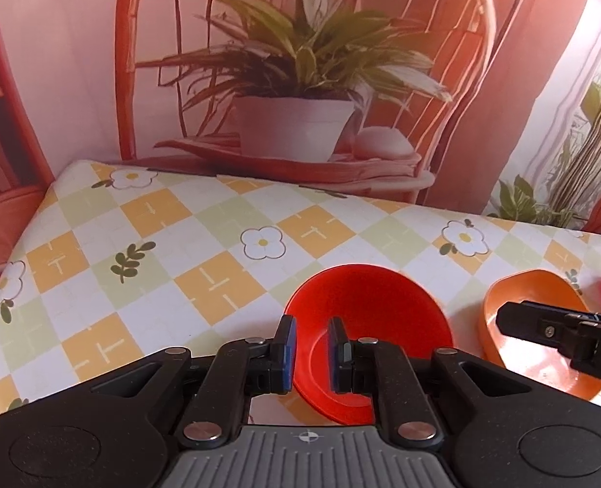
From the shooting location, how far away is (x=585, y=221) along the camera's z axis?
1.911 feet

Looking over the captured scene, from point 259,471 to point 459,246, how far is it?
1.202 ft

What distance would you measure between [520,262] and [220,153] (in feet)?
1.258

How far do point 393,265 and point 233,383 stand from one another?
0.280m

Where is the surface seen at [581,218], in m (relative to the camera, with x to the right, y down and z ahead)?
(0.572, -0.049, 0.577)

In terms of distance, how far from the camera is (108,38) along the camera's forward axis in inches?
10.87

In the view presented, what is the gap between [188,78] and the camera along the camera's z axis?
0.342 metres

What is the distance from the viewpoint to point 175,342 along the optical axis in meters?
0.258

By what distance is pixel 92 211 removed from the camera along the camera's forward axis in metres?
0.330

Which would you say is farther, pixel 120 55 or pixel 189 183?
pixel 189 183

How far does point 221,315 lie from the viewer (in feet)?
0.919

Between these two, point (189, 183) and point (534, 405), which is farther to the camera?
point (189, 183)

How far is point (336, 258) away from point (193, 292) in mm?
132

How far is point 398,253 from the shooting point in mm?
349

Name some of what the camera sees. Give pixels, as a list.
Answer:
- red bowl (366, 330)

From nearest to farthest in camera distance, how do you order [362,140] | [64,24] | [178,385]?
[178,385]
[64,24]
[362,140]

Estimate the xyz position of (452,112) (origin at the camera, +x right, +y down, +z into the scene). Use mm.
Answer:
(196, -170, 419)

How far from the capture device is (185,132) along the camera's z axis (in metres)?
0.405
